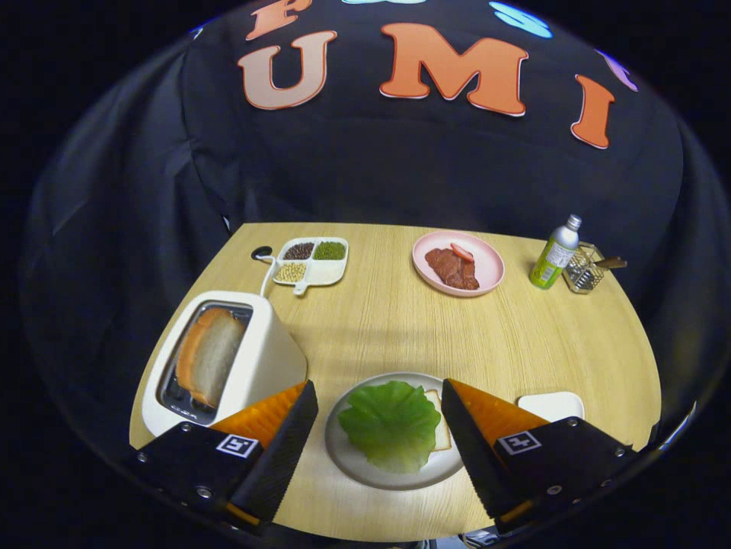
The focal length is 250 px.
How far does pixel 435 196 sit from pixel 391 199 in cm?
13.0

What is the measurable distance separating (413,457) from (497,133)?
0.76 metres

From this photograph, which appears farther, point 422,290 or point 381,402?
point 422,290

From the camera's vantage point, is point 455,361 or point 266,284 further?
point 266,284

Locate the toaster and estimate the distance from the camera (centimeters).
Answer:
[266, 358], 21.1 centimeters

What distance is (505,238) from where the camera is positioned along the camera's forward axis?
618mm

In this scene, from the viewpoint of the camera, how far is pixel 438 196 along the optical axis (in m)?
0.66

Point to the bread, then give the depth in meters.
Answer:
[440,427], 0.254 meters

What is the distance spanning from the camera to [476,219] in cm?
68.0

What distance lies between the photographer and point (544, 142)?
437 millimetres

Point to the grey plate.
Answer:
(350, 457)

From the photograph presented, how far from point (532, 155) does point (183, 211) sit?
1.10 metres

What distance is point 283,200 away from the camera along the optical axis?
809mm

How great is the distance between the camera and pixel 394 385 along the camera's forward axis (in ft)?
0.99

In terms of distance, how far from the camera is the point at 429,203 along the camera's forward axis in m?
0.69

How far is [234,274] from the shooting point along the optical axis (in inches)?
20.47

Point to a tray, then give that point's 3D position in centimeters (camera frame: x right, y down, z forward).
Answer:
(552, 405), at (29.6, 23.6, 25.8)

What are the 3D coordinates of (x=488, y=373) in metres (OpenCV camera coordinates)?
(0.191, 0.176, 0.328)

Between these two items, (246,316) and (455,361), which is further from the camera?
(455,361)

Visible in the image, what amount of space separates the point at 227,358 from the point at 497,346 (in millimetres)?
395

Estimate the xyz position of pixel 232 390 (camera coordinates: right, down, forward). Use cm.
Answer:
(-11.2, 10.7, 16.4)
